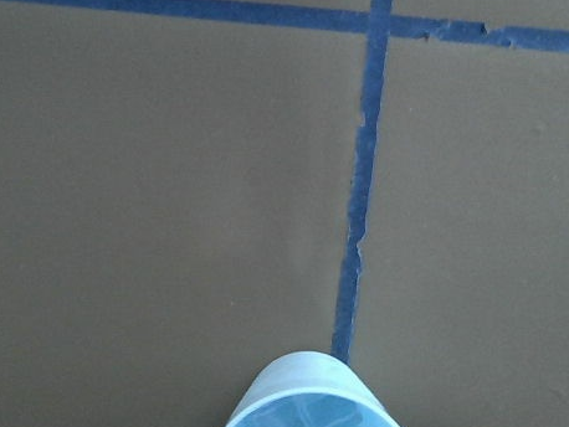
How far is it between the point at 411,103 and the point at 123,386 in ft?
0.631

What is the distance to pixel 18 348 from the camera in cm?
27.5

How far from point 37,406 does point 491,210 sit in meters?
0.237

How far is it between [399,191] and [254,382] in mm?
111

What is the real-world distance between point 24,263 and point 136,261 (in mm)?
54

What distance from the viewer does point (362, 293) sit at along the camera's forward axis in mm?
273

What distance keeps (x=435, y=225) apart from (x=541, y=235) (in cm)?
4.9

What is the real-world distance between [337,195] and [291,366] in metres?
0.082

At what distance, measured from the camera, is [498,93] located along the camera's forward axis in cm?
26.8

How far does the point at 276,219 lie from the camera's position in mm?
272

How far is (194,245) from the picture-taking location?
27.2 centimetres

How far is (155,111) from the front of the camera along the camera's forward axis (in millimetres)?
269

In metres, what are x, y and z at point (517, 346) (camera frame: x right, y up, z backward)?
(0.110, -0.063, -0.274)

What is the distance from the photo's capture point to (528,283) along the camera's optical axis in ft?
0.894

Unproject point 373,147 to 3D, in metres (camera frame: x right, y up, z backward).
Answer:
(0.041, 0.031, -0.270)

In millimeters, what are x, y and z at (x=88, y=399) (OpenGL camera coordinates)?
(-95, -90, -276)

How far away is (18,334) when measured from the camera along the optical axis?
0.275 metres

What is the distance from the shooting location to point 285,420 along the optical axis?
0.266 metres
